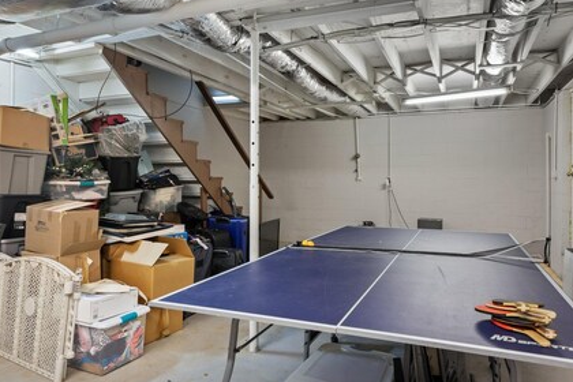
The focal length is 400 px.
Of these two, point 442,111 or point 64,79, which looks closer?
point 64,79

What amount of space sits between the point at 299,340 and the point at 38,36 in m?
2.88

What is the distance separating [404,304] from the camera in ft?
5.25

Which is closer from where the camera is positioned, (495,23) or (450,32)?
(495,23)

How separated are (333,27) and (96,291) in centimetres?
268

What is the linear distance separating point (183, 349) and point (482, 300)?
2.14 m

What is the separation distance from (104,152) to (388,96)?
11.3 feet

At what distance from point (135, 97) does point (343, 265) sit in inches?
95.0

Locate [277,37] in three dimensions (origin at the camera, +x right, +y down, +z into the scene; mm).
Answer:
(-69, -1298, 3369)

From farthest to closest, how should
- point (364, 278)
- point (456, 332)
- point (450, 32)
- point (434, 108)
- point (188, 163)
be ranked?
point (434, 108) > point (188, 163) > point (450, 32) > point (364, 278) > point (456, 332)

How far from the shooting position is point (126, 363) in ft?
8.92

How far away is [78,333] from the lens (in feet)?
8.49

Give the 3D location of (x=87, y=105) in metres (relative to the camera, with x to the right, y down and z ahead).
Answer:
(-2.17, -0.94, 4.48)

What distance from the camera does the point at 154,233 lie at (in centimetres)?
347

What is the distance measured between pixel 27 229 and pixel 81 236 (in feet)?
1.42

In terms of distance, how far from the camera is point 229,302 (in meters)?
1.67

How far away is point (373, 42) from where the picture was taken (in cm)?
375

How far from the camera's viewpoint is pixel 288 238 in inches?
283

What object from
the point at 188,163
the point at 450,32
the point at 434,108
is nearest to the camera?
the point at 450,32

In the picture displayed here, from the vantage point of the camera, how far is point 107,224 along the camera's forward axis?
3.45m

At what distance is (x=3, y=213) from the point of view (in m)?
3.14

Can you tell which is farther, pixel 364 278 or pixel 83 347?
pixel 83 347

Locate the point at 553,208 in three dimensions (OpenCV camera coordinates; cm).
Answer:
(359, 23, 527)
